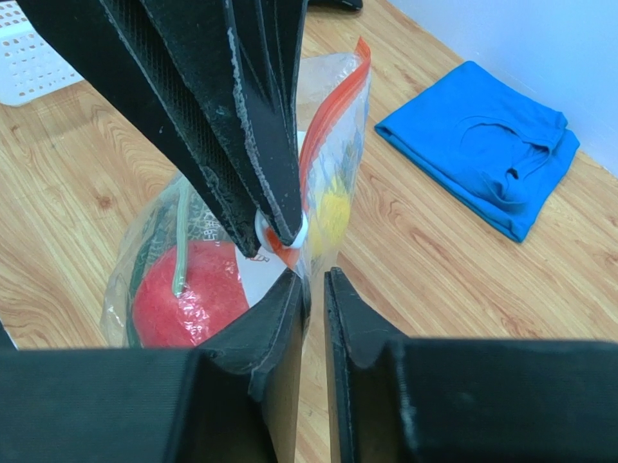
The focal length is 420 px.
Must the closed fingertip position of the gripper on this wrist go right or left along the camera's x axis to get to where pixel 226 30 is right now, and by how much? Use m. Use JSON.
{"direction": "left", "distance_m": 0.018}

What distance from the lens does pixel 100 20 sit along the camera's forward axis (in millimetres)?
89

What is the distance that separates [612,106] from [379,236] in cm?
39.4

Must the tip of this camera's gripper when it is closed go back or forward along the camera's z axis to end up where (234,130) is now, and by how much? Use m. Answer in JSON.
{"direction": "back", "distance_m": 0.054}

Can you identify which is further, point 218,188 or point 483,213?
point 483,213

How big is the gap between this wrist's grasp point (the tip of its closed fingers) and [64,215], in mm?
328

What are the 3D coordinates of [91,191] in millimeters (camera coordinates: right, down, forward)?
(-211, -39, 403)

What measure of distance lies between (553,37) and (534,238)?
0.966ft

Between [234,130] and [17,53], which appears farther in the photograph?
[17,53]

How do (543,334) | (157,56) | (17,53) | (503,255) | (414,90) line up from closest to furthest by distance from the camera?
(157,56)
(17,53)
(543,334)
(503,255)
(414,90)

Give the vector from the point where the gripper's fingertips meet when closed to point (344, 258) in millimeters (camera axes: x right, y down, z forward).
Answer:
(35, 11, 270)

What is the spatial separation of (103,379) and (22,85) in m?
0.494

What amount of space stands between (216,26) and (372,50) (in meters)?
0.610

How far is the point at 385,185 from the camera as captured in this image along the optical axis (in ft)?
1.603

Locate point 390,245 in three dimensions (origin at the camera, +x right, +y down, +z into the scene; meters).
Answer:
(0.087, 0.015, 0.443)

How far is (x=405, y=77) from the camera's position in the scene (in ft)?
2.007

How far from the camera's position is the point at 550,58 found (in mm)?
580

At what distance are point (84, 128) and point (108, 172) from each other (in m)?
0.067

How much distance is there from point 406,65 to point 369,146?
199mm

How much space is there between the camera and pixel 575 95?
57.9 centimetres

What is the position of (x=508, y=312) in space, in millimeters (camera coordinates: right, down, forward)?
(208, 84, 428)

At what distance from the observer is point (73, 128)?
438mm

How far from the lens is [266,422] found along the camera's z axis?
0.198ft

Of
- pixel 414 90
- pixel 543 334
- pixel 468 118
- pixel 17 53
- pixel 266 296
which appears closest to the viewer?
pixel 266 296

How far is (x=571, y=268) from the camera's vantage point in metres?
0.480

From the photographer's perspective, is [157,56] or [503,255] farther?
[503,255]

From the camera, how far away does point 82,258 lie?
1.202ft
